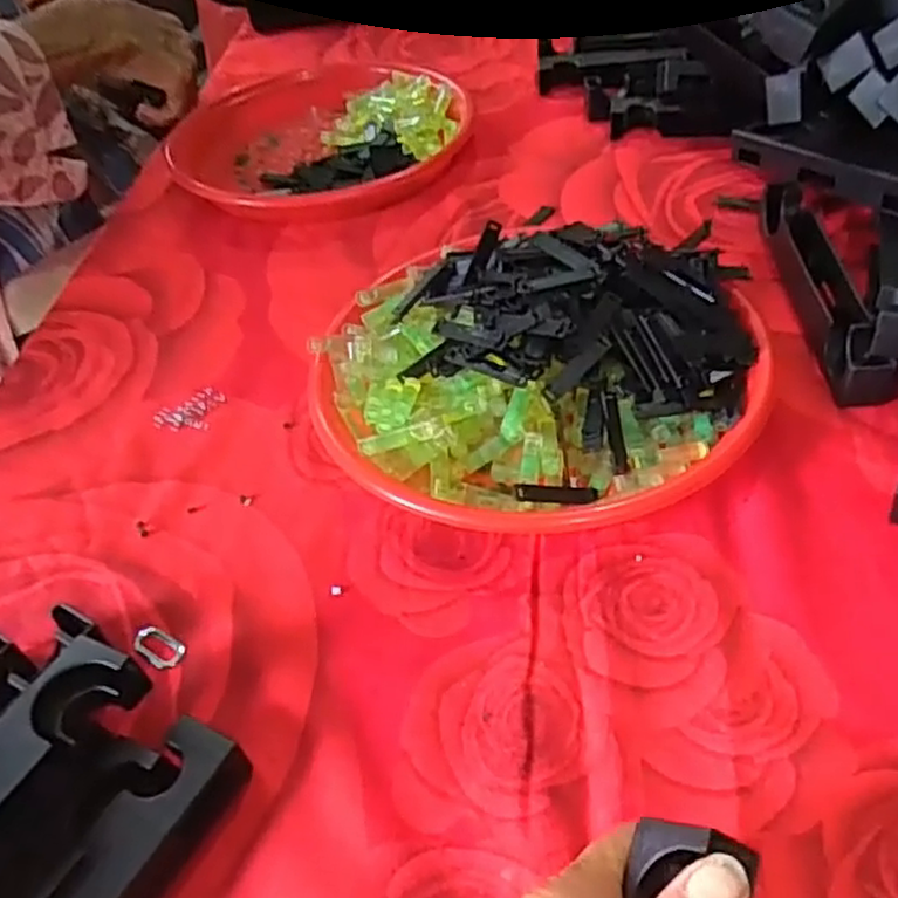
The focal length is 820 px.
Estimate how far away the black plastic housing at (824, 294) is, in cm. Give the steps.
Edge pixels: (768, 184), (878, 404)
Actual size ≈ 15.1 cm
Size in the image = √((878 - 768)² + (404 - 184)²) = 246 px
Distance from the camera = focal length · actual size / size in the image = 820 · 15.1 / 246 = 50.3 cm
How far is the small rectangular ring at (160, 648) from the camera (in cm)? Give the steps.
Edge pixels: (135, 633), (182, 662)
Actual size ≈ 2.6 cm
Size in the image = √((182 - 135)² + (662 - 633)²) = 55 px
Distance from the camera = focal length · actual size / size in the image = 820 · 2.6 / 55 = 38.8 cm
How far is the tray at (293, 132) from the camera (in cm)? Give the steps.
Edge pixels: (168, 167), (473, 118)
Actual size ≈ 26.4 cm
Size in the image = √((473 - 168)² + (167 - 118)²) = 309 px
Distance from the camera = focal length · actual size / size in the image = 820 · 26.4 / 309 = 70.1 cm
